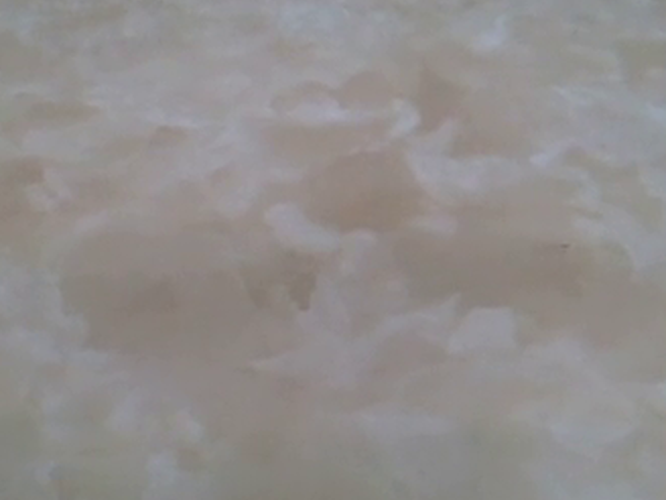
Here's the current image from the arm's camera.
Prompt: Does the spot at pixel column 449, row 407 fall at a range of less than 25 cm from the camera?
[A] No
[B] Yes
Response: B

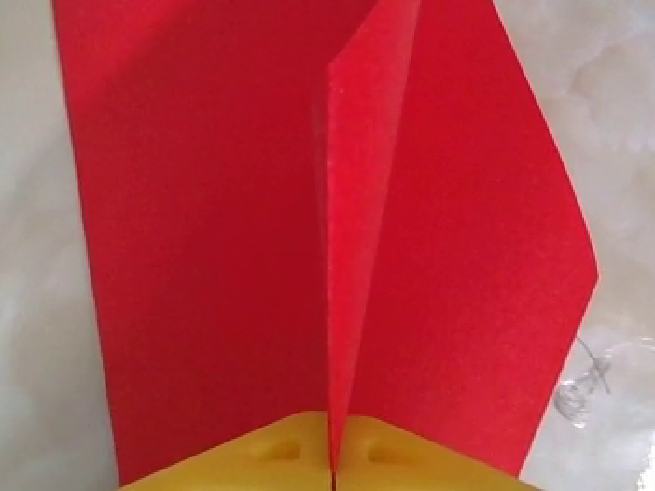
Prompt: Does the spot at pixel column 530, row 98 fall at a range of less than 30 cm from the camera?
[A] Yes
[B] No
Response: A

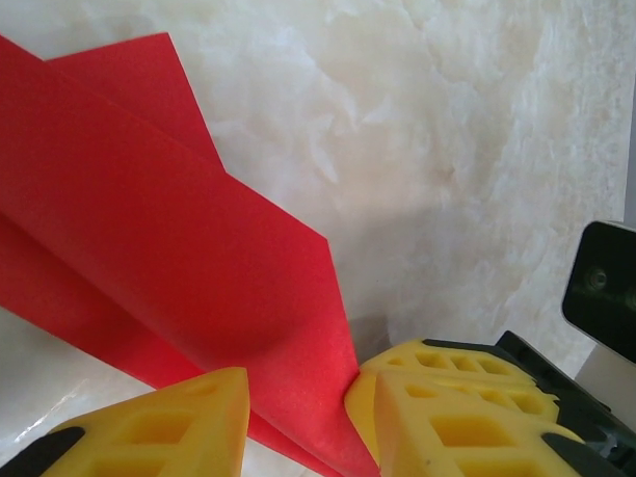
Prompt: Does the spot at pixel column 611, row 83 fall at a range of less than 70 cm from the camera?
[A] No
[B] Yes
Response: B

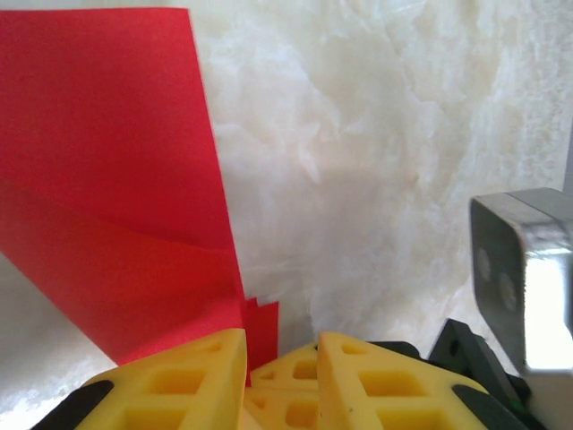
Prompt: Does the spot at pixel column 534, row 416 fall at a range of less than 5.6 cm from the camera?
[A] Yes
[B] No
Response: B

